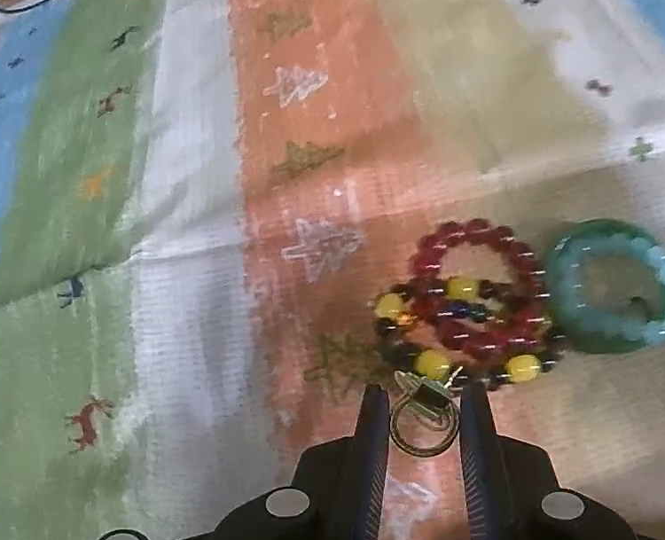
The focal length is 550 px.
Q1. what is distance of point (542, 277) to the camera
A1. 0.254 meters

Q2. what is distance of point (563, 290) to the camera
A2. 0.249 meters

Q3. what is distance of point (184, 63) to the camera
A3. 0.384 meters

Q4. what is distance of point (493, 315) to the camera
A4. 0.255 meters

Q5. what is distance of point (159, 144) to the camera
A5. 0.345 meters

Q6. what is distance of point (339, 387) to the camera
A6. 0.246 meters

